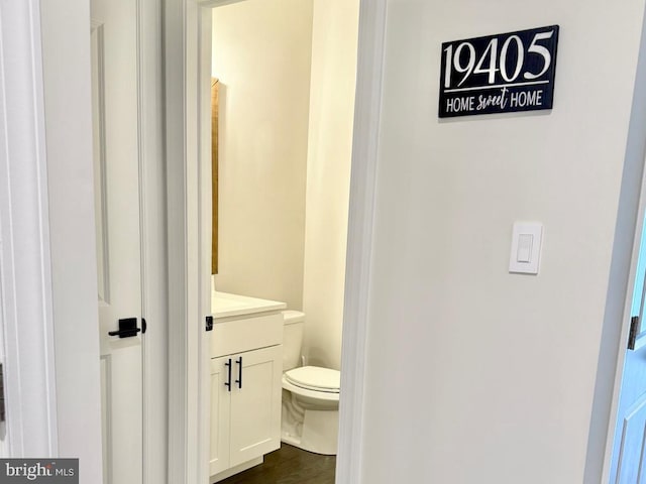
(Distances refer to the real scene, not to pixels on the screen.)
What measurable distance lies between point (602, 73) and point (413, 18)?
485 millimetres

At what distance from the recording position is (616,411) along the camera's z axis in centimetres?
103

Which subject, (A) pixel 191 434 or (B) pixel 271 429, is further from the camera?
(B) pixel 271 429

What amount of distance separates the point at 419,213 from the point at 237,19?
1.82 m

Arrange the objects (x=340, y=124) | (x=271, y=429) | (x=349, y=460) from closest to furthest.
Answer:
(x=349, y=460) → (x=271, y=429) → (x=340, y=124)

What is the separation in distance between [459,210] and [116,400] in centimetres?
133

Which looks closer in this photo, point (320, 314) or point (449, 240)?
point (449, 240)

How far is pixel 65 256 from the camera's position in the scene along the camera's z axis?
0.73 meters

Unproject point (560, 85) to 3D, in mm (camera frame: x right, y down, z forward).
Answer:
(536, -354, 1012)

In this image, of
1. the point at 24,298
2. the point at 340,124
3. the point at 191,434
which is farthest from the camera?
the point at 340,124

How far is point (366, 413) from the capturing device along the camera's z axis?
133 centimetres

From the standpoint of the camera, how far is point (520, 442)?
1.12 meters

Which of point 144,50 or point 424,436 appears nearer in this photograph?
point 424,436

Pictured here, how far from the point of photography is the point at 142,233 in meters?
1.62

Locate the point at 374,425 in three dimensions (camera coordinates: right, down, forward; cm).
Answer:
(15, 54, 132)

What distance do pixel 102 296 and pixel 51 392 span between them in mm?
847

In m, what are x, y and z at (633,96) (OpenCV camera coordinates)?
(0.66, -0.31, 0.95)

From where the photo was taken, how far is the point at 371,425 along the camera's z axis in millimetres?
1329

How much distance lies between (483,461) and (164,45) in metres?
1.68

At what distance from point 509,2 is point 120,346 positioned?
5.18ft

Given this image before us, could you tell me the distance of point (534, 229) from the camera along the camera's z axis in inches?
41.8

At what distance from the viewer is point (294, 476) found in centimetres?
232

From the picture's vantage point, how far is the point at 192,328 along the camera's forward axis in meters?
1.71
